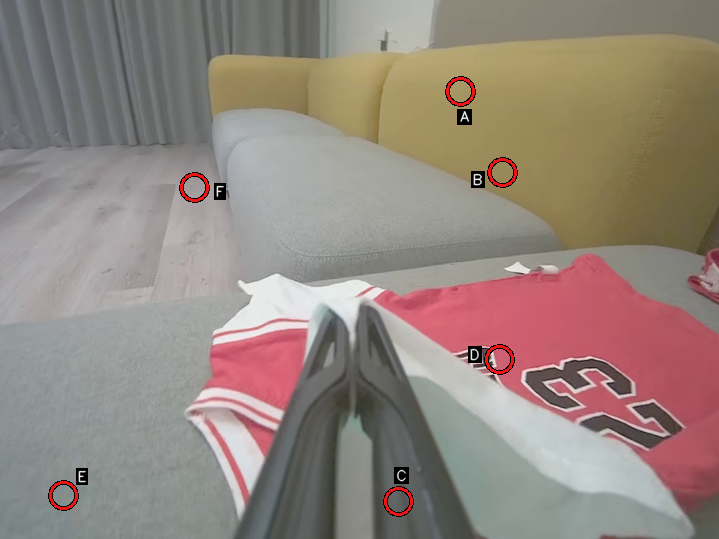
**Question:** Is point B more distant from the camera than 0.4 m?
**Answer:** Yep.

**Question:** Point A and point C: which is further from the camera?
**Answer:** point A

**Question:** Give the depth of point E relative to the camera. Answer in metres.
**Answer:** 0.181

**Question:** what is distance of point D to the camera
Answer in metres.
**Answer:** 0.286

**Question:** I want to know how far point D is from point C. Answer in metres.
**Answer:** 0.250

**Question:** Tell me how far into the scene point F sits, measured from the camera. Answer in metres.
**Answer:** 2.059

